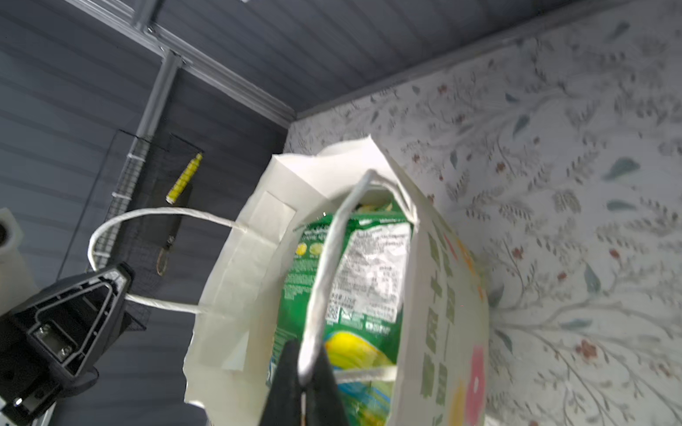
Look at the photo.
<question>The spot at pixel [280, 54] is how far from the camera? Answer in cm. Number only.</question>
<answer>66.5</answer>
<question>Need depth of the spot at pixel [181, 266] from the camera. Answer in cm. Number only.</question>
<answer>72.5</answer>
<question>camera distance: the spot at pixel [648, 419] less than the spot at pixel [621, 165]? Yes or no?</question>
<answer>yes</answer>
<question>Which of the two, the spot at pixel [64, 383] or the spot at pixel [493, 332], is further from the camera?</question>
<answer>spot at pixel [493, 332]</answer>
<question>what depth is the spot at pixel [48, 133] at
Answer in cm. Number only.</question>
<answer>52.2</answer>
